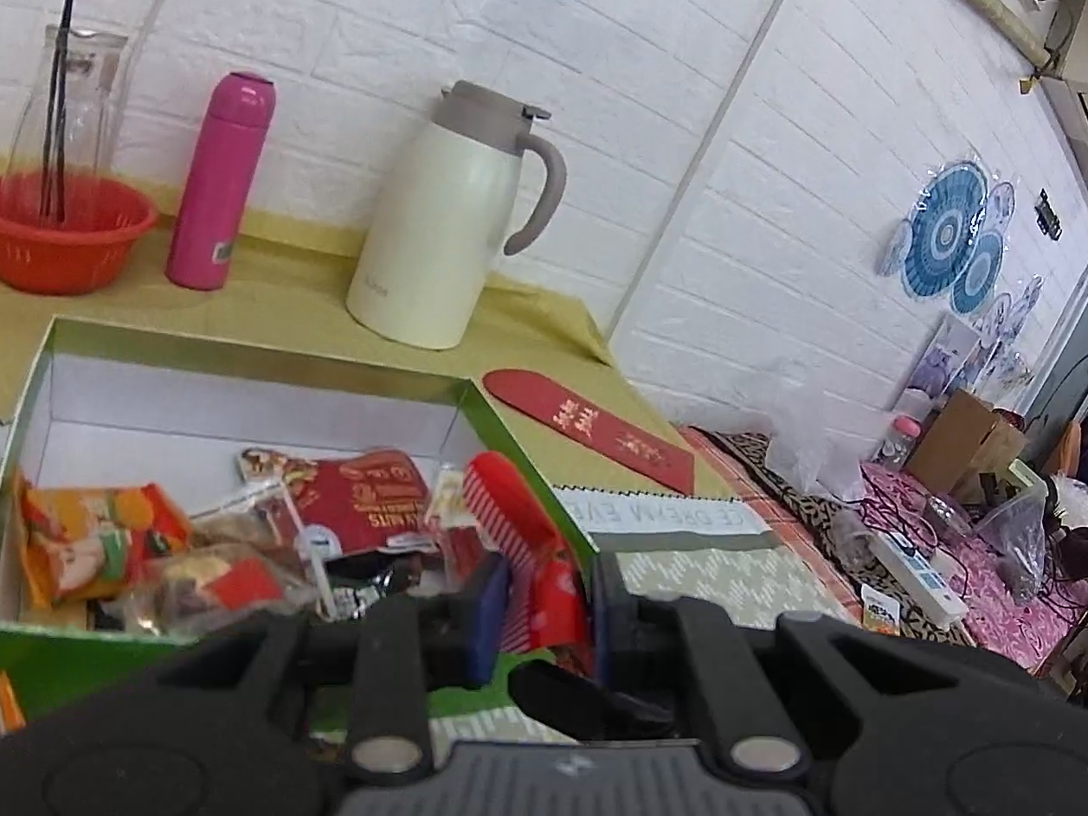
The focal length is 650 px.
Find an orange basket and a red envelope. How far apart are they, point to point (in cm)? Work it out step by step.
Orange basket: at (58, 240), depth ≈ 34.6 cm
Red envelope: at (595, 428), depth ≈ 64.0 cm
Offset in the image plane ≈ 42.3 cm
Depth offset = 64.0 − 34.6 = 29.4 cm
Straight-line distance = √(offset in the image plane² + depth offset²) = √(42.3² + 29.4²) = 51.5 cm
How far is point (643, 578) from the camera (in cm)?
45.1
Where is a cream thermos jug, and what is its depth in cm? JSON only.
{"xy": [456, 225], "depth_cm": 58.3}
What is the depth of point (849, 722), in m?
0.065
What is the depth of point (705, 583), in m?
0.477
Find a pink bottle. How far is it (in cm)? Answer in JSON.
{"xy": [218, 182], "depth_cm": 47.9}
